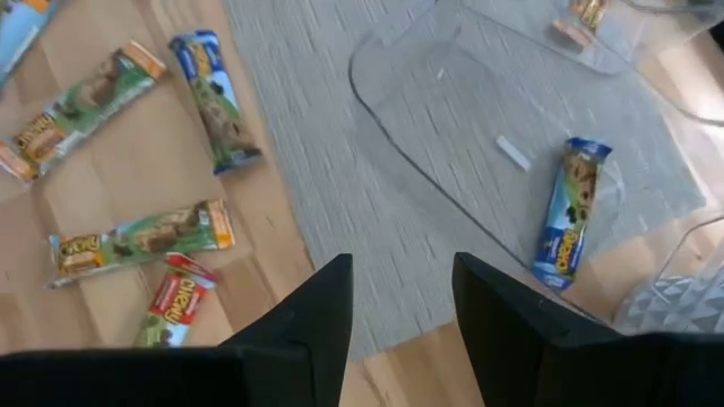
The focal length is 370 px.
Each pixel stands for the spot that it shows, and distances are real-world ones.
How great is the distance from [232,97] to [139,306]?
0.592 feet

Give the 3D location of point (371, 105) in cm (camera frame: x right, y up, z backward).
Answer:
(0.3, 8.9, -32.7)

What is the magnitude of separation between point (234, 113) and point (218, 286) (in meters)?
0.141

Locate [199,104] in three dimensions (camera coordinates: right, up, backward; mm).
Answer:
(-136, 82, -296)

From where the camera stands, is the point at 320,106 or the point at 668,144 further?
the point at 668,144

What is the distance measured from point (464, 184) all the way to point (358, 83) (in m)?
0.131

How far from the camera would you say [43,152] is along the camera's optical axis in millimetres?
282

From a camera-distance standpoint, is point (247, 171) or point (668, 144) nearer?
point (247, 171)

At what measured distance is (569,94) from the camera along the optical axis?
0.350m

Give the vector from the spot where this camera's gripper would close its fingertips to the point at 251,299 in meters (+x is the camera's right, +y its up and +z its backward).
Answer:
(-0.103, -0.056, -0.180)

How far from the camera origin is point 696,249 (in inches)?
13.27

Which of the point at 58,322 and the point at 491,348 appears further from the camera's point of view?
the point at 58,322

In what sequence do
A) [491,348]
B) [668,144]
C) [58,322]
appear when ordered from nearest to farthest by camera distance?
1. [491,348]
2. [58,322]
3. [668,144]

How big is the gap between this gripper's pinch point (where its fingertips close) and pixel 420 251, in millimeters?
204

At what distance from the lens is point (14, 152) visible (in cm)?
28.0

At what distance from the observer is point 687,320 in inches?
9.82

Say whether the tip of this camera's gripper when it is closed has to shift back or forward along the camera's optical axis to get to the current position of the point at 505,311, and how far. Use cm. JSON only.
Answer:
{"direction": "back", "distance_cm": 3.9}

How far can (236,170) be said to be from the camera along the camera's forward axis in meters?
0.305

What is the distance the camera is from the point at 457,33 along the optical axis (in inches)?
13.75

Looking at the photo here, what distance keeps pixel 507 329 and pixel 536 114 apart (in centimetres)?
32.2

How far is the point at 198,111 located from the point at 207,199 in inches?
2.83

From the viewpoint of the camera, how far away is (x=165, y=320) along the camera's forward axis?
0.266m

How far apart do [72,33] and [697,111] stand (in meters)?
0.584

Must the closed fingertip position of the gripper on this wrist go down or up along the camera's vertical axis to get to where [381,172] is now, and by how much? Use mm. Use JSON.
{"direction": "up", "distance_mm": 47}

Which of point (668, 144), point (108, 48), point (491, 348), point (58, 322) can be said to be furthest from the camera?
point (668, 144)

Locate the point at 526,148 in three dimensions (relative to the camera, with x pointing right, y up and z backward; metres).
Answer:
(0.145, 0.052, -0.336)

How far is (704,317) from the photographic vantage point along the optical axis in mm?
242
